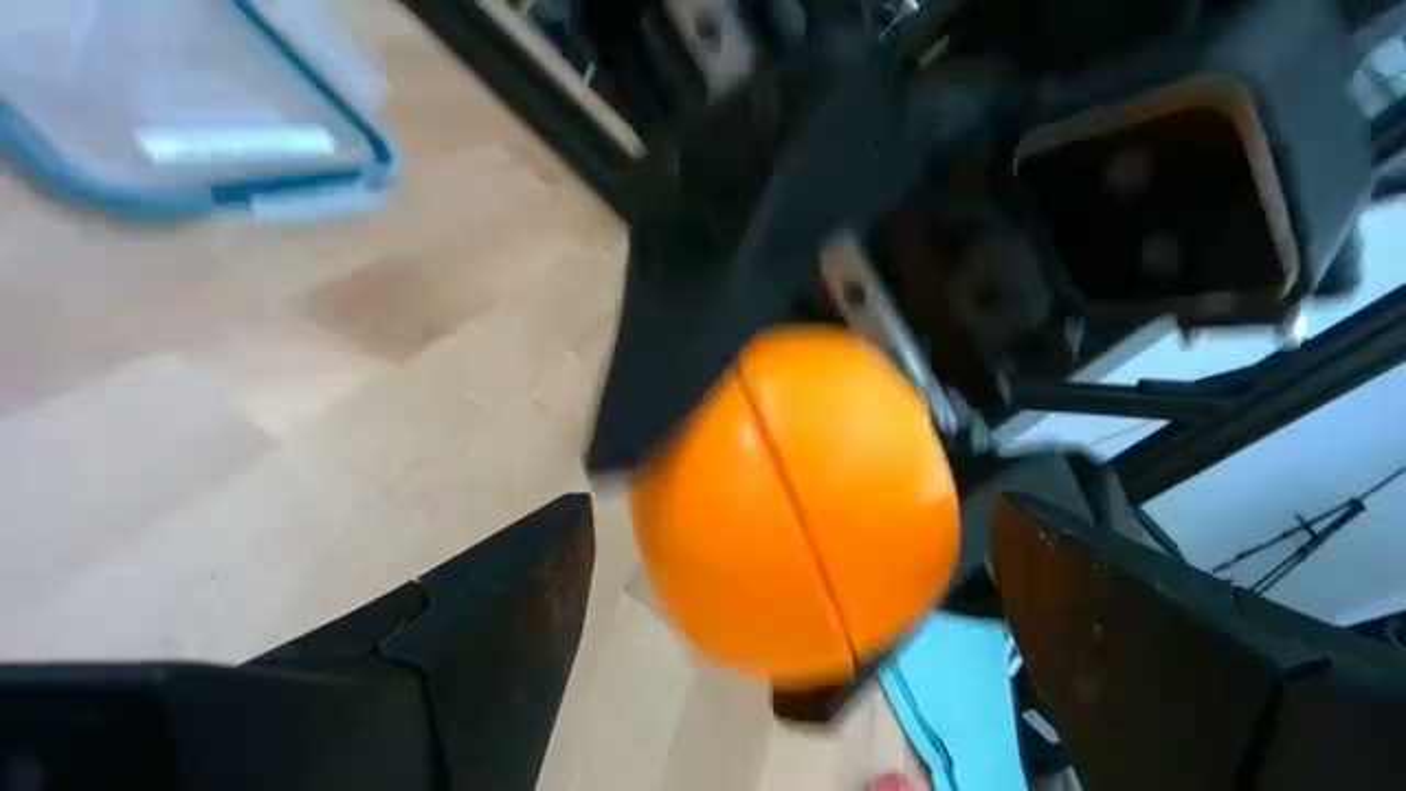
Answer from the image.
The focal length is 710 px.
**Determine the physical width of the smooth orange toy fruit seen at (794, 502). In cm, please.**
5cm.

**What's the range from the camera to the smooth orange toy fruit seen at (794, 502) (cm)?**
10cm.

